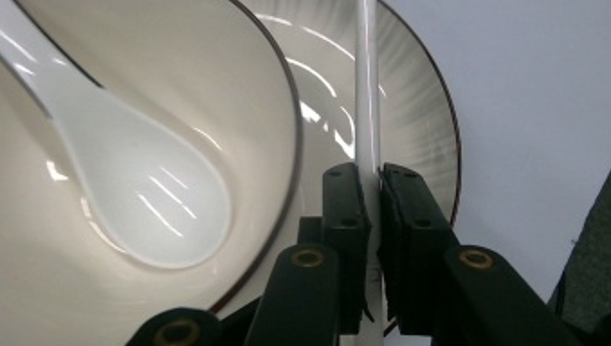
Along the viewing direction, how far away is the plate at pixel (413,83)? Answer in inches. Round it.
7 inches.

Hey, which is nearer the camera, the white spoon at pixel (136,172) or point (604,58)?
The white spoon at pixel (136,172).

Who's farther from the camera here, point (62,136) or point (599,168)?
Point (599,168).

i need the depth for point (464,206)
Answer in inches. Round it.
7 inches.

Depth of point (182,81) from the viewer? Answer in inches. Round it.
6 inches.

